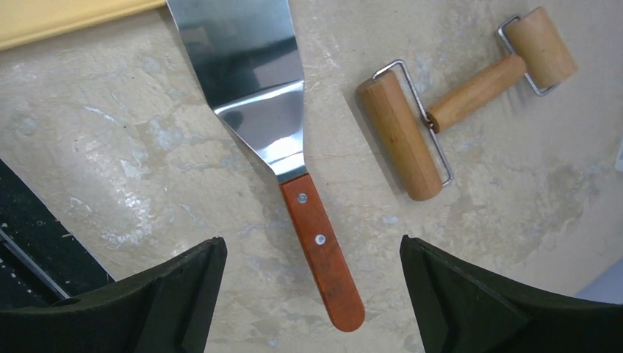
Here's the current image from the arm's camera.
From this vantage point, how far off is the wooden double-ended roller? Roughly is fine. Reply in plain English.
=> Its depth is about 10 in.
Find: distance between gripper tips and the yellow tray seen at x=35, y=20. Roughly is fine. Reply in plain English.
=> I'd put it at 8 in.
The gripper needs to line up with the wooden double-ended roller; what side-to-side move does that take? Roughly is fine. Reply in plain English.
=> About 7 in right, I think.
